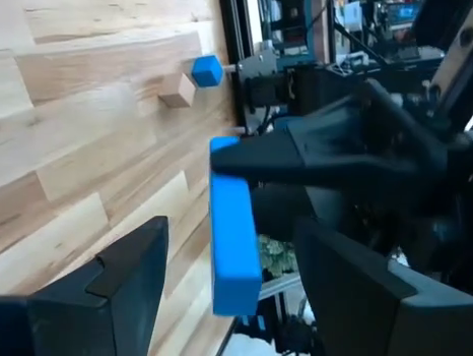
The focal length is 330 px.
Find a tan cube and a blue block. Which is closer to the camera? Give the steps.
Tan cube: pixel (177, 87), depth ≈ 37.6 cm
Blue block: pixel (235, 247), depth ≈ 10.8 cm
Depths: 10.8 < 37.6
Closer to the camera: blue block
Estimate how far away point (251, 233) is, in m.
0.113
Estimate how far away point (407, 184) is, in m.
0.134
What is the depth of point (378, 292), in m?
0.066
